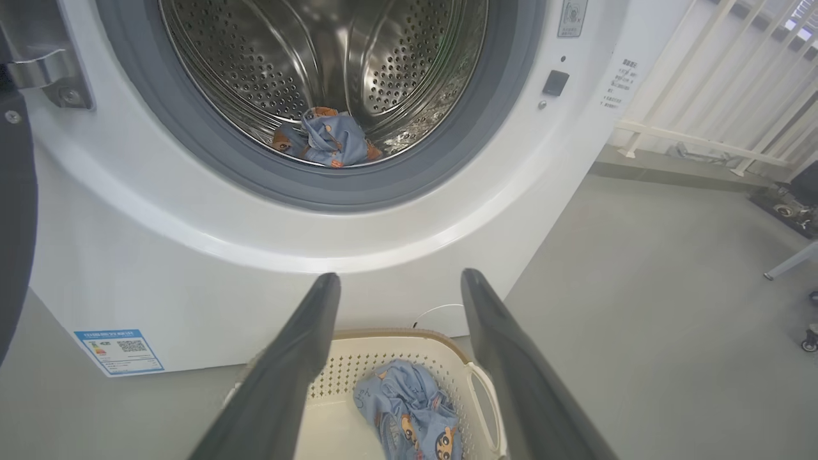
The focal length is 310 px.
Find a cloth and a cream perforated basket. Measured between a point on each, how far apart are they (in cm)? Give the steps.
Cloth: at (401, 401), depth: about 41.5 cm
Cream perforated basket: at (336, 435), depth: about 44.1 cm
Offset in the image plane: about 11.4 cm
Depth offset = 44.1 - 41.5 = 2.6 cm
Total distance = sqrt(offset in the image plane^2 + depth offset^2) = sqrt(11.4^2 + 2.6^2) = 11.7 cm
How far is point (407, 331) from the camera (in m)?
0.43
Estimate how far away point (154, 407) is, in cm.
41.5
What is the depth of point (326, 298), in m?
0.09
